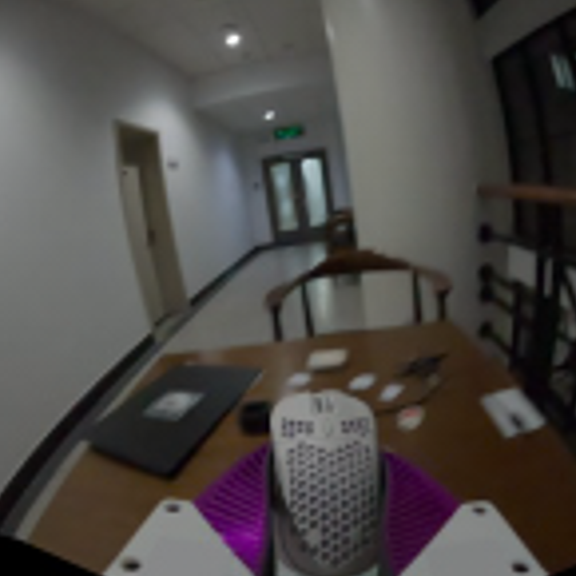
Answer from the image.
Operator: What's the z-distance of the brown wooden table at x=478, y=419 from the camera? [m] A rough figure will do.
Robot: The range from the camera to the brown wooden table at x=478, y=419 is 0.41 metres.
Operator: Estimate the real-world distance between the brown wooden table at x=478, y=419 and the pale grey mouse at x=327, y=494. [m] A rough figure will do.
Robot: The pale grey mouse at x=327, y=494 lies at a distance from the brown wooden table at x=478, y=419 of about 0.40 metres.
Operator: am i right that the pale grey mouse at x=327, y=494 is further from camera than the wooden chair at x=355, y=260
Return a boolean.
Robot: False
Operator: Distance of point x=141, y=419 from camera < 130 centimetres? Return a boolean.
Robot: True
